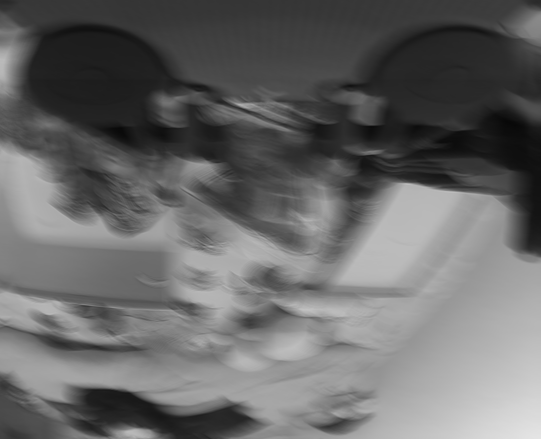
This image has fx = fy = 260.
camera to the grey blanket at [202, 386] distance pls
Estimated at 56.7 centimeters.
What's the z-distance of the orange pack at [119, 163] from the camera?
Depth: 26.9 centimeters.
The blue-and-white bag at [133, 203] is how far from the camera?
Close to 31.2 centimeters.
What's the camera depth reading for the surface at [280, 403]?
I'd estimate 85.1 centimeters.
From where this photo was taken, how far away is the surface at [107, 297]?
The camera is 30.6 centimeters from the surface at [107, 297].
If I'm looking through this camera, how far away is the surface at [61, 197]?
30.1 centimeters, roughly.
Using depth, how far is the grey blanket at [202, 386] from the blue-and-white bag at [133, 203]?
It comes to 53.4 centimeters.
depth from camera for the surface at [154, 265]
Roughly 37.8 centimeters from the viewpoint.
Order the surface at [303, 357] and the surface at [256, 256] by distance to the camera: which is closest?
That would be the surface at [256, 256].
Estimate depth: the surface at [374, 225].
48.8 centimeters.
